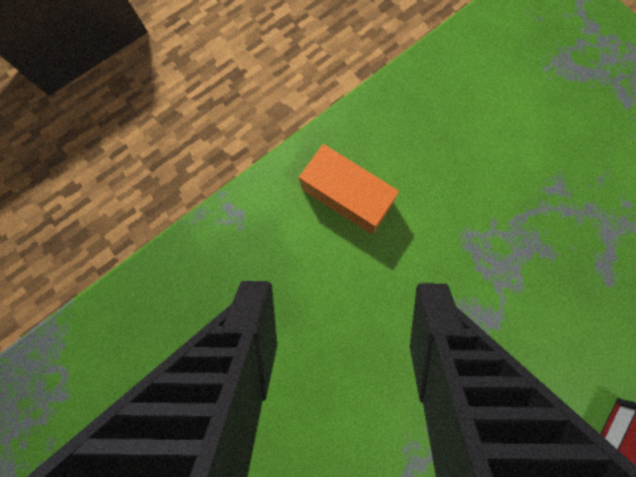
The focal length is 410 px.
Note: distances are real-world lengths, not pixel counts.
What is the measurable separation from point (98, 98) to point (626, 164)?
4.545 feet

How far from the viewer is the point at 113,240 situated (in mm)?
1159

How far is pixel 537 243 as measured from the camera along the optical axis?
18.3 centimetres

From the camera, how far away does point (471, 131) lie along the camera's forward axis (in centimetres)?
19.7

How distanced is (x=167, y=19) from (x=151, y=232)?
0.686m

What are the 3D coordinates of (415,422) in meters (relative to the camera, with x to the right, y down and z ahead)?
(0.041, 0.077, 0.169)

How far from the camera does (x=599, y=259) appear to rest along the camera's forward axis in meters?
0.180

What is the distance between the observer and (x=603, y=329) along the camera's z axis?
0.568ft

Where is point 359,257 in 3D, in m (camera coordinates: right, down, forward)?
(0.019, 0.009, 0.185)

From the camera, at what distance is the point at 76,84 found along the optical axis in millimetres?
1272

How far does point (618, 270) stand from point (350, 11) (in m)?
1.339

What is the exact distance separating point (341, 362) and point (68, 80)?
4.633 ft

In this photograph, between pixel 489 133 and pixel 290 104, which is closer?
pixel 489 133

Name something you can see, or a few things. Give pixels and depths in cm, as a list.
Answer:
- block [347,188]: 17.6 cm

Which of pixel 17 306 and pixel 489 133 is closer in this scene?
pixel 489 133

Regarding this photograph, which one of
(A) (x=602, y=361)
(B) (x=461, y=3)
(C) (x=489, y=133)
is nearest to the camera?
(A) (x=602, y=361)

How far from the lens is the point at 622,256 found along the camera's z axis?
0.180 metres

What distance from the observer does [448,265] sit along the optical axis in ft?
0.599
